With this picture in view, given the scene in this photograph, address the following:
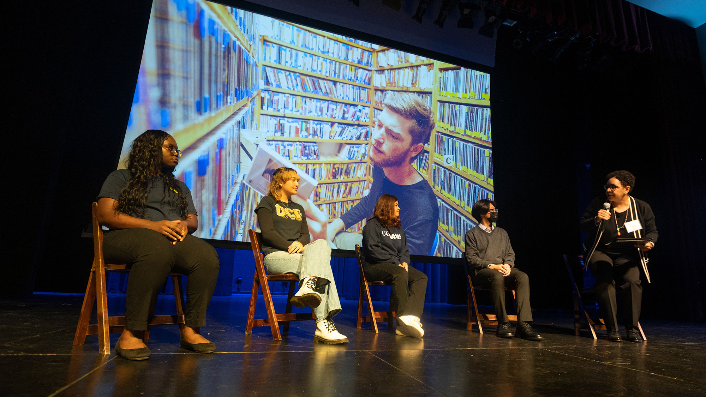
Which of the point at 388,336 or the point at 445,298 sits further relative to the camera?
the point at 445,298

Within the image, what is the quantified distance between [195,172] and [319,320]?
95.7 inches

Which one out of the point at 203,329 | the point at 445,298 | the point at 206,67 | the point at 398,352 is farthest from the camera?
the point at 445,298

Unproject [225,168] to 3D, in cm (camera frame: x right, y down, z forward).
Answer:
(-133, -31, 414)

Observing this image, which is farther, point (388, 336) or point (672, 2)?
point (672, 2)

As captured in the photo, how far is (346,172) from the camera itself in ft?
15.0

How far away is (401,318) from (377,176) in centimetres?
233

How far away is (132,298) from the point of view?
1.67m

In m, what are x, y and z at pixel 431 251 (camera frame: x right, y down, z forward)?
(0.95, 0.64, 4.85)

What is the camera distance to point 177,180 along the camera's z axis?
6.93 ft

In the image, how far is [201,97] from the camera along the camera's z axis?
4148mm

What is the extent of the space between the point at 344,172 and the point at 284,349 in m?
2.80

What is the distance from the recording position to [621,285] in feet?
9.75

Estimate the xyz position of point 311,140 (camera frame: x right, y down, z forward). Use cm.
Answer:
(-46, -64, 446)

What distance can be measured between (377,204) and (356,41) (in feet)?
8.51

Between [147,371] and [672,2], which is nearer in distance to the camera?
[147,371]

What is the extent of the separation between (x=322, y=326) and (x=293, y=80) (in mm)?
3047

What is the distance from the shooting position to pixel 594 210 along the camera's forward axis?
3211mm

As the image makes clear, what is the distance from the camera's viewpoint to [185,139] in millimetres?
4020

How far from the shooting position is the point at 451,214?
16.5 feet

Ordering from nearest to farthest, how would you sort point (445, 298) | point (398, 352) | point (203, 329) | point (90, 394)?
point (90, 394) → point (398, 352) → point (203, 329) → point (445, 298)

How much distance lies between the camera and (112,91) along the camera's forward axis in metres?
4.47

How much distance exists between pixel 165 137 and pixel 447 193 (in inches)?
145
